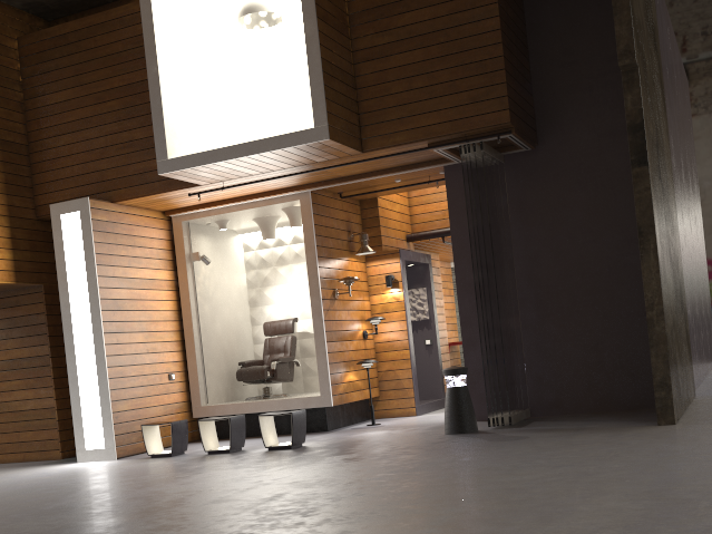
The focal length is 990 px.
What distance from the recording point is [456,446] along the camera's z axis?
891cm

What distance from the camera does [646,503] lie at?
16.6ft

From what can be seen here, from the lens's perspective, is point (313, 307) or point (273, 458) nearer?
point (273, 458)

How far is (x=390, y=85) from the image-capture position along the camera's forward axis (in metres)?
10.7

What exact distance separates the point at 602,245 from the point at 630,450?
13.9 ft

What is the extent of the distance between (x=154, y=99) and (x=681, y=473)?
6.93 m

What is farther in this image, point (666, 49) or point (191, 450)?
point (666, 49)

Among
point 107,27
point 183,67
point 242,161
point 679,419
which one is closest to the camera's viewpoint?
point 679,419

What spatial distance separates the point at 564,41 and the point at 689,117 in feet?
30.0

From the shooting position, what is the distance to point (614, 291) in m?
11.1

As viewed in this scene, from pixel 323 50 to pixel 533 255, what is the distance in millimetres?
3381

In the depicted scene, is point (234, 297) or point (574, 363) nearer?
point (574, 363)

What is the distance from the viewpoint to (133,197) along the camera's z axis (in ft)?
38.9

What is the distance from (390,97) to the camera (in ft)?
35.1

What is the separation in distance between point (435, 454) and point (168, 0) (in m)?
5.91

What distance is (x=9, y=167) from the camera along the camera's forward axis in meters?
12.0

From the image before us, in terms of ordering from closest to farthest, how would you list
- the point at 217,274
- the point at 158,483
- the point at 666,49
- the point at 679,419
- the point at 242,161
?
the point at 158,483 → the point at 679,419 → the point at 242,161 → the point at 217,274 → the point at 666,49

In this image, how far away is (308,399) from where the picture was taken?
40.2 feet

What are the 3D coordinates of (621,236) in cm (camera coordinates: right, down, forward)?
(290, -31, 1113)

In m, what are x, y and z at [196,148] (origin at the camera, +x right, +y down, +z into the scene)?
(-1.79, -1.32, 11.19)

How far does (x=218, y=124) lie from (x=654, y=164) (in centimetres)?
494

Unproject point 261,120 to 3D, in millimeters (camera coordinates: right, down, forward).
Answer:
(-1151, -1751, 12117)

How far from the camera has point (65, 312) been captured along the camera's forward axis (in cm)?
1154
